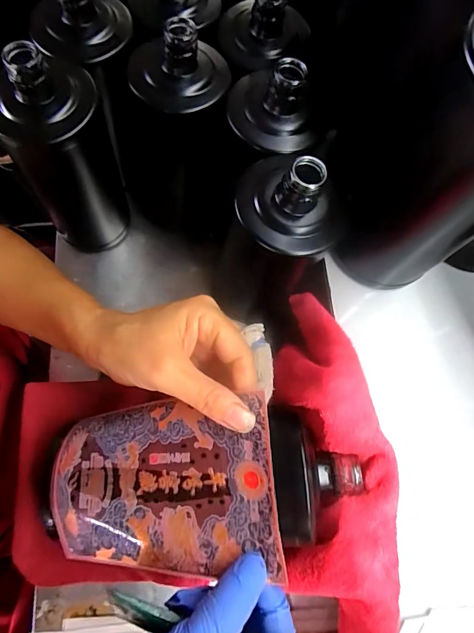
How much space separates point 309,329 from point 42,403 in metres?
0.225

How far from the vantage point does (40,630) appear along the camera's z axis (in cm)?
30.6

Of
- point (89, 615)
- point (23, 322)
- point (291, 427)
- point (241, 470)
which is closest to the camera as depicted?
point (241, 470)

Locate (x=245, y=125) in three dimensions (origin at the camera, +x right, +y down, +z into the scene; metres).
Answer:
(0.005, -0.142, 0.276)

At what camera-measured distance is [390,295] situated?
1.158 feet

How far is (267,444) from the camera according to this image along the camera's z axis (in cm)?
21.6

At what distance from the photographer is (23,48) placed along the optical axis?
0.740 ft

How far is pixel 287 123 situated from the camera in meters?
0.273

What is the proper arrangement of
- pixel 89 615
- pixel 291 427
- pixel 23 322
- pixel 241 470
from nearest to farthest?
1. pixel 241 470
2. pixel 291 427
3. pixel 23 322
4. pixel 89 615

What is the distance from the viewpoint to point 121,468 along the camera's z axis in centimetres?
23.1

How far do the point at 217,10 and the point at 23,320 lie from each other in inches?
11.86

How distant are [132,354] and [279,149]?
179mm

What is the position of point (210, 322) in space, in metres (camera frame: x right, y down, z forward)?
(-0.017, 0.003, 0.230)

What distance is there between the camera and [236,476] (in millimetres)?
222

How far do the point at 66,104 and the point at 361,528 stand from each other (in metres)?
0.332

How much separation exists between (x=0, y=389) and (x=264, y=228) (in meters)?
0.268

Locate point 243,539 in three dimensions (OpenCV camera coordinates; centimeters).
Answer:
(0.2, 12.1, 21.4)

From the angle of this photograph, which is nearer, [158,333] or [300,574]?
[158,333]

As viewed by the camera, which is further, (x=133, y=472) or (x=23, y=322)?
(x=23, y=322)

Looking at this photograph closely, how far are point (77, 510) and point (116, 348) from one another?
0.331 ft

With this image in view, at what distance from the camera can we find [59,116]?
246mm

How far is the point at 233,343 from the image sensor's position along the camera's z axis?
22.9cm

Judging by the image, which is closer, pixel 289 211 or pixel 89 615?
pixel 289 211
